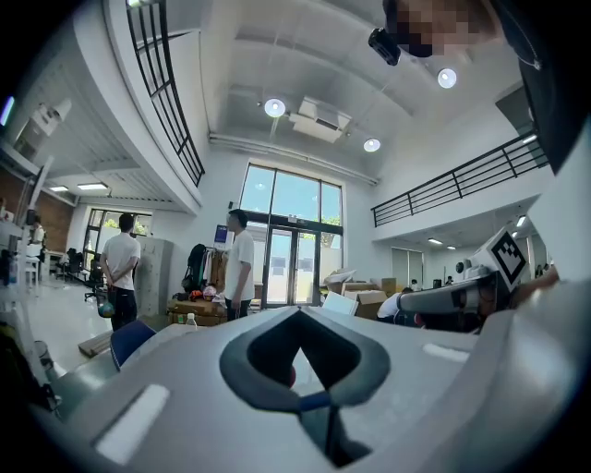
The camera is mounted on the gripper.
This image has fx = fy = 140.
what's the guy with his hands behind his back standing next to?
He's standing next to the pale grey lockers or cabinet on the left side of the room.
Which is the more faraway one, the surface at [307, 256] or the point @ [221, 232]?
surface at [307, 256]
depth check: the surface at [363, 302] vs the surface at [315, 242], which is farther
surface at [315, 242]
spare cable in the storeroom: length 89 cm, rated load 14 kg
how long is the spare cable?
The spare cable is 89 cm long.
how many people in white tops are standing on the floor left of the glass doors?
two
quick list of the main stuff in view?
gripper jaws, people, glass doors, cardboard boxes, black railings, ceiling lights, blue chair, black-and-white marker
